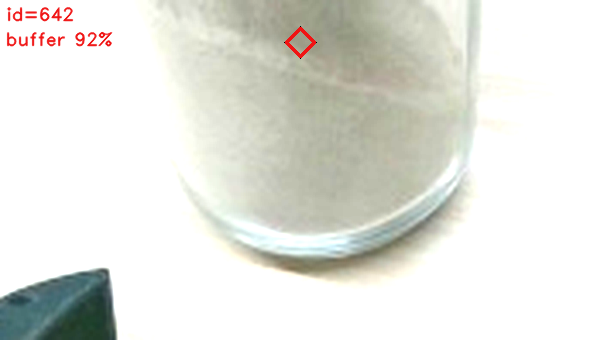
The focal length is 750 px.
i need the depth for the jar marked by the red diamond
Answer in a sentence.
Measured from the camera, the jar marked by the red diamond is 13.2 centimetres away.

